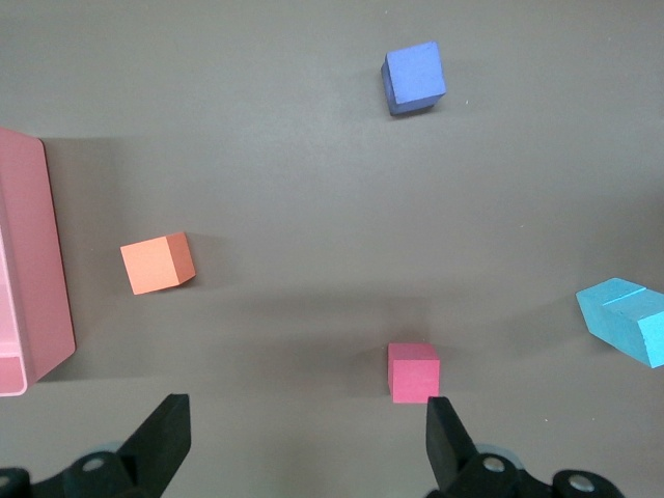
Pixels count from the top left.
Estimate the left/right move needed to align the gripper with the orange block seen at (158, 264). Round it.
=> left by 21 cm
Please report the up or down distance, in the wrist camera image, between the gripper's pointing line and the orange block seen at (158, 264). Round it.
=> up by 2 cm
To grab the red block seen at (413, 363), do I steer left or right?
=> right
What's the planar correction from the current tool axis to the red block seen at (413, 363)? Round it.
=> right by 11 cm, then down by 11 cm
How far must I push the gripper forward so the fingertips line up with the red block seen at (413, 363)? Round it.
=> 33 cm
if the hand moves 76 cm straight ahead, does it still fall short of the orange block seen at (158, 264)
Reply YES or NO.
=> NO
